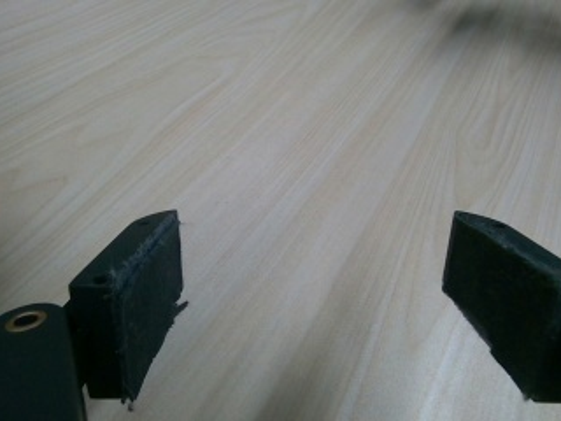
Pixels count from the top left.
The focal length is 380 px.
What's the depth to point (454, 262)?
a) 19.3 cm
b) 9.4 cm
b

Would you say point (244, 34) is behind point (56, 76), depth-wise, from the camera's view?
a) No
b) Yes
b

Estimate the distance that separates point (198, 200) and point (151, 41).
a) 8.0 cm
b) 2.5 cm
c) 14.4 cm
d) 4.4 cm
c

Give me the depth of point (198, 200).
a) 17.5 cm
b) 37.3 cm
a

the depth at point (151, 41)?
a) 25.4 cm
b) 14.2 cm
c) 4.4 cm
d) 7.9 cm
a

